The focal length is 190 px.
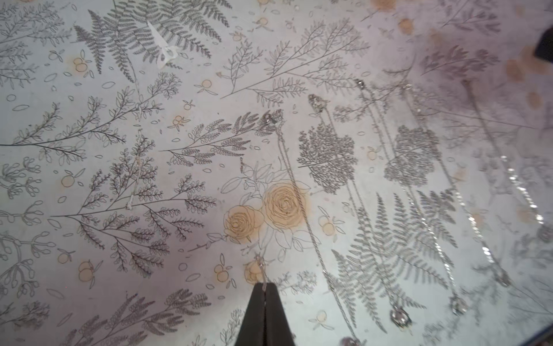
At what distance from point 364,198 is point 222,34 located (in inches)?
7.84

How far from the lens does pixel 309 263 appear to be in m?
0.163

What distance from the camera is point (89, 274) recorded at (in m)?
0.144

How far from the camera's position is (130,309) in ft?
0.470

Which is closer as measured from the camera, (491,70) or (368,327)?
(368,327)

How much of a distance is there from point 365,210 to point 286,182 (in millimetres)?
76

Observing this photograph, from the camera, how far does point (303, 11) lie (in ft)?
0.667

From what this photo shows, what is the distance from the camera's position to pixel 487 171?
0.193 metres

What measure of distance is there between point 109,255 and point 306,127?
18.8 cm

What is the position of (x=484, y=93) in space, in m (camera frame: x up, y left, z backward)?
(0.085, -0.227, -0.205)

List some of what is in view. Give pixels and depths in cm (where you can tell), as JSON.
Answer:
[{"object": "flowery mat", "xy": [90, 239], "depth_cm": 14.7}, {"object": "thin silver necklace", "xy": [260, 264]}]

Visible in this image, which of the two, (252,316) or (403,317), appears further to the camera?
(403,317)

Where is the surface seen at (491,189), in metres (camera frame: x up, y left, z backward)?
(-0.009, -0.221, -0.192)

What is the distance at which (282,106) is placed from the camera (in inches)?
7.11

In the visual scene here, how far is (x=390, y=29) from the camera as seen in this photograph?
0.206 m

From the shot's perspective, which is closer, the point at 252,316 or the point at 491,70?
the point at 252,316

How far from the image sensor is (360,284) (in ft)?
0.542

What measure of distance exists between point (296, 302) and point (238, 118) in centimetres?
15.5
